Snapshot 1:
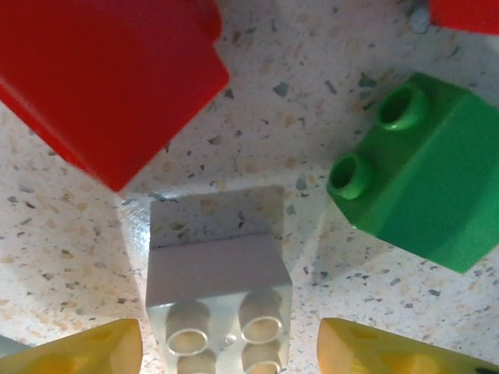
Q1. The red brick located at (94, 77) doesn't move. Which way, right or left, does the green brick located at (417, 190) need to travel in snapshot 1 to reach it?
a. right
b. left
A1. b.

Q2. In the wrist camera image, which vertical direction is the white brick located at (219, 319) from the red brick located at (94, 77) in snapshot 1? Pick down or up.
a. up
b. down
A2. b.

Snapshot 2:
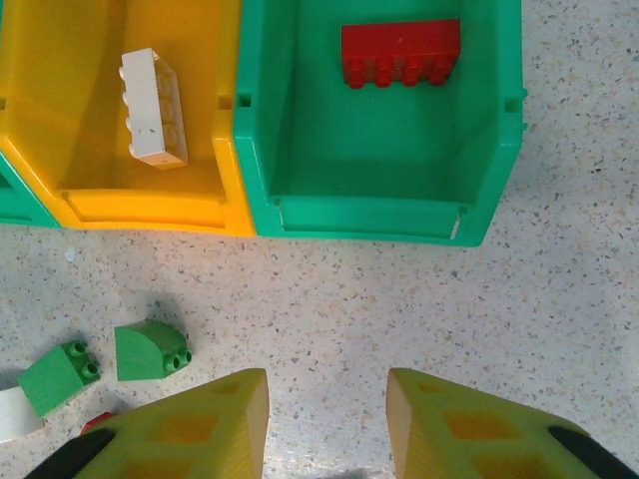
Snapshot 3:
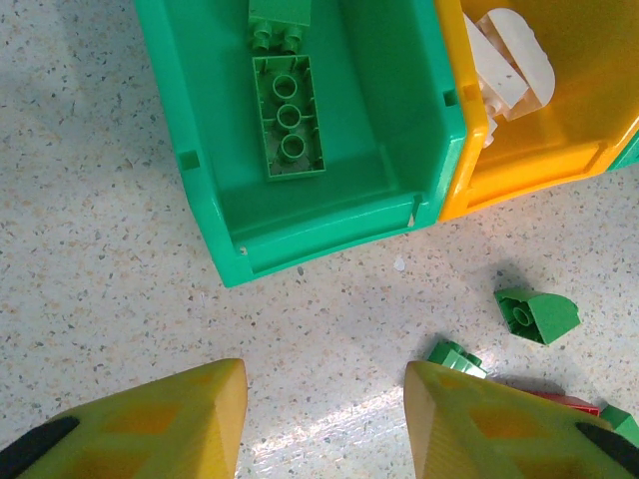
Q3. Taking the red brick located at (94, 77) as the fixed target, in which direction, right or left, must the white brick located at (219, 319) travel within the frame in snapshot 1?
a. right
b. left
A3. b.

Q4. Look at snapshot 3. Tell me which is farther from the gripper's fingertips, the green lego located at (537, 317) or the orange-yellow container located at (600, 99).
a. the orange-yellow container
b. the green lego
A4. a.

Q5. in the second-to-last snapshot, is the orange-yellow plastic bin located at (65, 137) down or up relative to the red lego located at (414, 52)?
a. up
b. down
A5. b.

